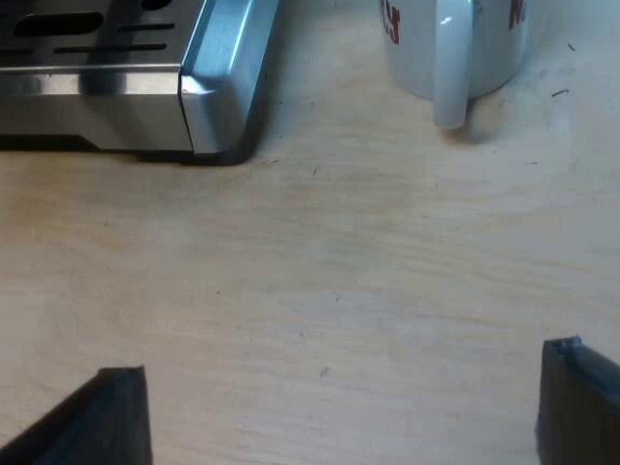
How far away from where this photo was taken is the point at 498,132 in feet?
1.159

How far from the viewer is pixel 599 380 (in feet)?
0.290

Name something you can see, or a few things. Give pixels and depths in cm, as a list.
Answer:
- white mug [457,39]: 29.6 cm

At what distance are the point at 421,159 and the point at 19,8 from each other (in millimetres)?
253

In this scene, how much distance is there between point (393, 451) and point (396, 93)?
206mm

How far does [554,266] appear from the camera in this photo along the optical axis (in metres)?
0.303

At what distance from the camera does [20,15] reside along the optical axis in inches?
15.53

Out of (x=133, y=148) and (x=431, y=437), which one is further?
(x=133, y=148)

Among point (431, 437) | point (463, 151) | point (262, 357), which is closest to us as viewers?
point (431, 437)

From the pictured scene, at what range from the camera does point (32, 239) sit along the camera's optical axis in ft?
1.212

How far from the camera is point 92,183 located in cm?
38.6

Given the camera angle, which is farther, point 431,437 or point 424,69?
point 424,69

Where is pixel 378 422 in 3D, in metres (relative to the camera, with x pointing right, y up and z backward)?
(0.029, -0.081, -0.277)

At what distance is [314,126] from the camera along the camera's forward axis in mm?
380

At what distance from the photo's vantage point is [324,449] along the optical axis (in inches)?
10.81

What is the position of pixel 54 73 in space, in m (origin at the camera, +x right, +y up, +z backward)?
(-0.136, 0.085, -0.359)

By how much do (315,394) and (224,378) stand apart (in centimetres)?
4.4

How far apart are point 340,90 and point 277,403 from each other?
0.193 m
